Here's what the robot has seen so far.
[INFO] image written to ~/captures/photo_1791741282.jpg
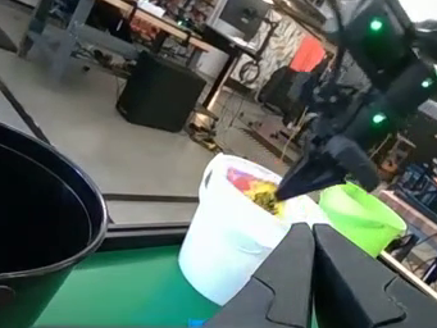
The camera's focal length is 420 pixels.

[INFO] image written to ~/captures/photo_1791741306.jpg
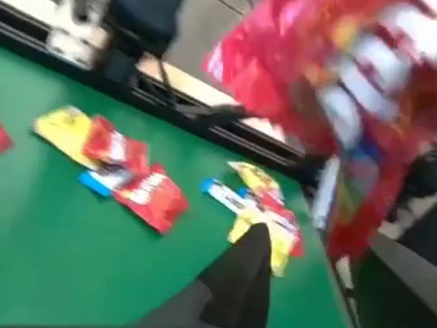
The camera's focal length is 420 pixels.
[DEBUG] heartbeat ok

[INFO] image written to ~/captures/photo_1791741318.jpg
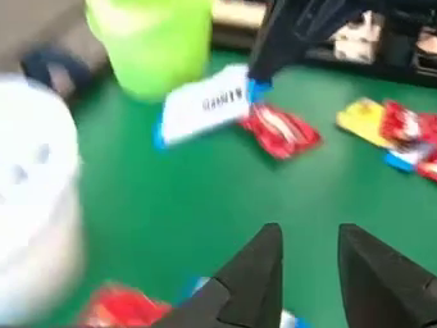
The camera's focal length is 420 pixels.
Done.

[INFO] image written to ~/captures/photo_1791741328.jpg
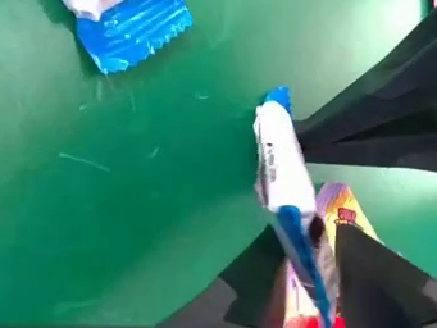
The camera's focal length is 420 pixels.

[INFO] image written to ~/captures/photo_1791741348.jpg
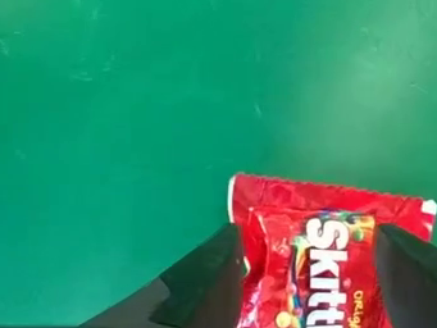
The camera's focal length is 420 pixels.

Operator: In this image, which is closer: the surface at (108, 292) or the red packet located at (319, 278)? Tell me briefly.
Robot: the red packet located at (319, 278)
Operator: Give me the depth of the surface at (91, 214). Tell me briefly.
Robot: Roughly 0.16 m from the viewpoint.
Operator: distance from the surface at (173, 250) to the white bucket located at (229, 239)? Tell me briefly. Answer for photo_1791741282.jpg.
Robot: Approximately 0.10 m.
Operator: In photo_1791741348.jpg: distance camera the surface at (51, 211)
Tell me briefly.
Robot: 0.16 m or so.
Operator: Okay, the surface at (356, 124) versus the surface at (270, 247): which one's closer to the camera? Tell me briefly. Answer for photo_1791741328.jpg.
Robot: The surface at (270, 247) is nearer the lens.
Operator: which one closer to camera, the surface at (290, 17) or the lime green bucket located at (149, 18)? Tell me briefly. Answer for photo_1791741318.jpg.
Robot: It looks like the surface at (290, 17) is nearer.
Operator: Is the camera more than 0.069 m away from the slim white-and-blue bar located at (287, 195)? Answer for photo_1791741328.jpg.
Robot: Yes
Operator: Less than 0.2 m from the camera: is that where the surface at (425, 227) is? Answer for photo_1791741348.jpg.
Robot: Yes
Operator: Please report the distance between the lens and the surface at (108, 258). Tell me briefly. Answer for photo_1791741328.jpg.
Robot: The depth is 0.10 m.
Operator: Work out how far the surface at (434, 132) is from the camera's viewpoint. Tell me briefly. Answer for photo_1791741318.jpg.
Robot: It's about 0.44 m away.
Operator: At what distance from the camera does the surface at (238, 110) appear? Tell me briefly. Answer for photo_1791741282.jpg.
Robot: I'd estimate 5.08 m.
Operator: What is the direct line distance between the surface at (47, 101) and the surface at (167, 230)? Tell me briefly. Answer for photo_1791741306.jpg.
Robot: The distance is about 0.21 m.
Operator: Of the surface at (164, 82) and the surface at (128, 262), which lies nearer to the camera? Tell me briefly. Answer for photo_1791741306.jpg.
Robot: The surface at (128, 262) is in front.
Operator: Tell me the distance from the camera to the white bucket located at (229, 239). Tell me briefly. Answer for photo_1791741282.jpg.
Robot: The white bucket located at (229, 239) sits about 0.39 m away.
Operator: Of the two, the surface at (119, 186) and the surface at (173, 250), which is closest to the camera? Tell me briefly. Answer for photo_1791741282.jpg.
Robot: The surface at (173, 250) is nearer the lens.
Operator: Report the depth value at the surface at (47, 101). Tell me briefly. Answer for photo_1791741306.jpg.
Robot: It's roughly 0.51 m from the lens.
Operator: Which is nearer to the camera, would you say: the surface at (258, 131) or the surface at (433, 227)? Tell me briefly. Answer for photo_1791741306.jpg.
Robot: The surface at (258, 131) is closest.
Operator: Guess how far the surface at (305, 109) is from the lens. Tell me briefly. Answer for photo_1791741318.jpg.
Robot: Around 0.51 m.
